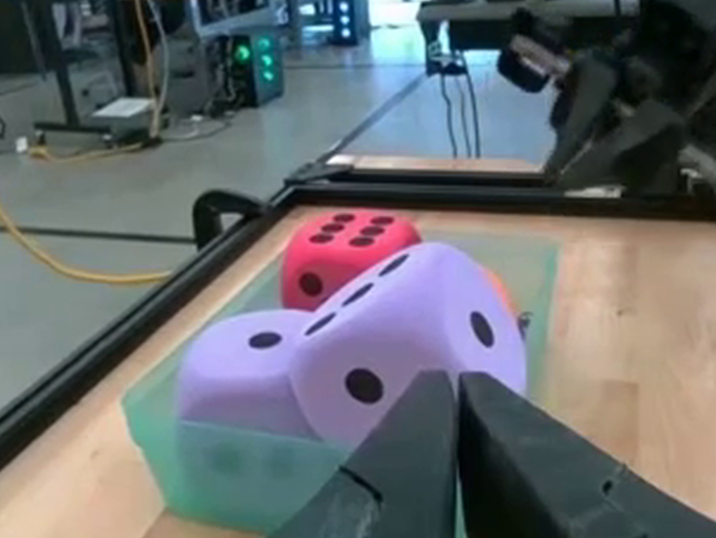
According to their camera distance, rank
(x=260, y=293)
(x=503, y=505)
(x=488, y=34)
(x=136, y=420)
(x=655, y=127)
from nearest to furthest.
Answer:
(x=503, y=505)
(x=136, y=420)
(x=655, y=127)
(x=260, y=293)
(x=488, y=34)

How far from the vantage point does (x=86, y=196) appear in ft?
11.415

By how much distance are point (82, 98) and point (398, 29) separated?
2118mm

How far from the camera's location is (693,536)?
6.1cm

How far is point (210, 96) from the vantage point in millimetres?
4527

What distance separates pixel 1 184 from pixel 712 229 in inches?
145.33

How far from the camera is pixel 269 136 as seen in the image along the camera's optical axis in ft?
13.457

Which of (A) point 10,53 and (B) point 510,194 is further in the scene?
(A) point 10,53

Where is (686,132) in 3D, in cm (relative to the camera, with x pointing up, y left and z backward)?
(7.8, -18.8, -43.4)

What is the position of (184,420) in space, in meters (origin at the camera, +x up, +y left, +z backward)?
(-0.072, 0.082, -0.370)

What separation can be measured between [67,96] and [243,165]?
128.3cm

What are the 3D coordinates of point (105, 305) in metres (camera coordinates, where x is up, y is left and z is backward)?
(-0.116, 0.795, -2.456)

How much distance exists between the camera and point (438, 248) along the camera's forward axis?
354 mm

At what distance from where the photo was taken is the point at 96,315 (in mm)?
2390

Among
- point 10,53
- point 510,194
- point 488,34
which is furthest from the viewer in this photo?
point 10,53

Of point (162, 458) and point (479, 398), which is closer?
point (479, 398)

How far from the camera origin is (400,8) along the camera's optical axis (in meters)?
5.194

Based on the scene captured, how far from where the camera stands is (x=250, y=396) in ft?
1.185

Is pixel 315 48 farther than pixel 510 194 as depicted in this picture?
Yes

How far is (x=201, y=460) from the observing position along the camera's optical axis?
375 millimetres

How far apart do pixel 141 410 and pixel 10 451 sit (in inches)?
4.99

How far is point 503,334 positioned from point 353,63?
5.139 metres

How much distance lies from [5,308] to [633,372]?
2396 mm
